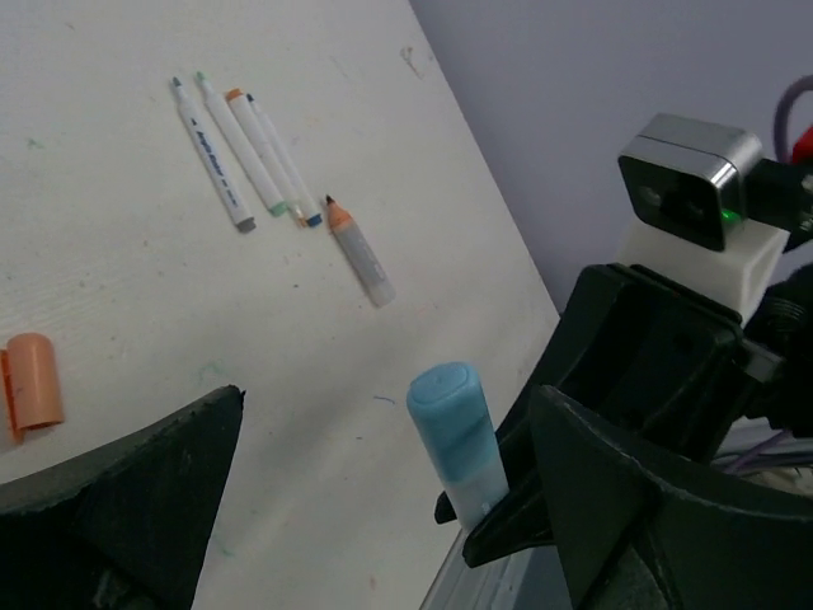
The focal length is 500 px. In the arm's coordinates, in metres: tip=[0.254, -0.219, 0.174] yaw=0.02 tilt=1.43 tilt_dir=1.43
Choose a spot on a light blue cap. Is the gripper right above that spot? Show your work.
Light blue cap: pixel (447, 406)
Spot straight below the gripper: (144, 468)
Offset right in the picture ≈ 0.011 m
Offset up in the picture ≈ -0.005 m (as if seen from straight overhead; perspective puts the point's pixel above the landing spot)
Picture right, in the arm's axes = (cos(yaw), sin(yaw)) = (cos(0.02), sin(0.02)) = (1.000, 0.020)
Picture up, in the arm's axes = (-sin(yaw), cos(yaw)) = (-0.020, 1.000)
Move = offset right × picture right + offset up × picture up = 0.011 × (1.000, 0.020) + (-0.005) × (-0.020, 1.000) = (0.011, -0.005) m
Goal = tip + move = (0.254, -0.219) + (0.011, -0.005) = (0.265, -0.224) m
Distance to move = √(0.011² + (-0.005)²) = 0.012 m
Lined up (within 0.02 m)? 0.012 < 0.02, so yes
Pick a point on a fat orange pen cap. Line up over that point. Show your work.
Fat orange pen cap: pixel (29, 361)
Spot straight below the gripper: (144, 468)
Offset right in the picture ≈ -0.065 m
Offset up in the picture ≈ 0.030 m
Picture right, in the arm's axes = (cos(yaw), sin(yaw)) = (cos(0.02), sin(0.02)) = (1.000, 0.020)
Picture up, in the arm's axes = (-sin(yaw), cos(yaw)) = (-0.020, 1.000)
Move = offset right × picture right + offset up × picture up = -0.065 × (1.000, 0.020) + 0.030 × (-0.020, 1.000) = (-0.066, 0.029) m
Goal = tip + move = (0.254, -0.219) + (-0.066, 0.029) = (0.188, -0.190) m
Distance to move = √((-0.066)² + 0.029²) = 0.072 m
Lined up before the move (within 0.02 m)? 0.072 ≥ 0.02, so no
